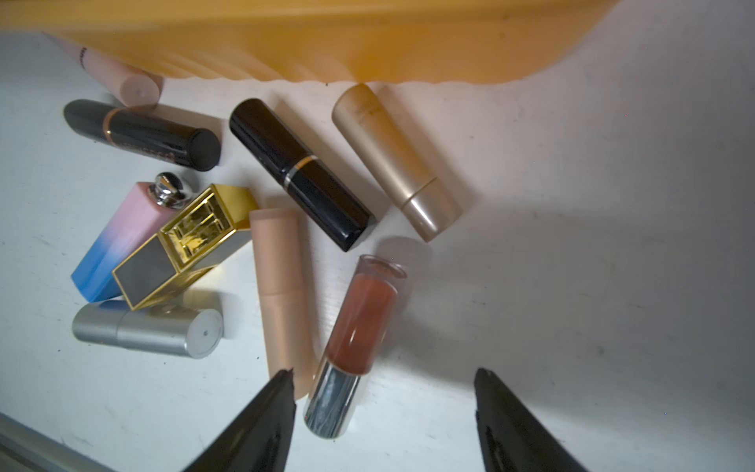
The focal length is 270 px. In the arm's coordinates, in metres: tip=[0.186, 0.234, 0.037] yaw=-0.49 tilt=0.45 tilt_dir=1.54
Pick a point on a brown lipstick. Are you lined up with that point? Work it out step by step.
Brown lipstick: pixel (362, 323)
Going straight down, the gripper lands at: (395, 342)
Error right in the image ~ -0.011 m
Error up in the image ~ 0.016 m
Image right, in the arm's axes = (cos(yaw), sin(yaw)) = (cos(-0.49), sin(-0.49)) = (0.882, -0.471)
Image up, in the arm's axes = (-sin(yaw), cos(yaw)) = (0.471, 0.882)
Move = error right * image right + error up * image up = -0.011 * (0.882, -0.471) + 0.016 * (0.471, 0.882) = (-0.002, 0.019) m
New position = tip + move = (0.186, 0.234) + (-0.002, 0.019) = (0.184, 0.253) m
Length of the move = sqrt((-0.002)**2 + 0.019**2) = 0.019 m
Lined up (within 0.02 m)? 0.019 < 0.02, so yes
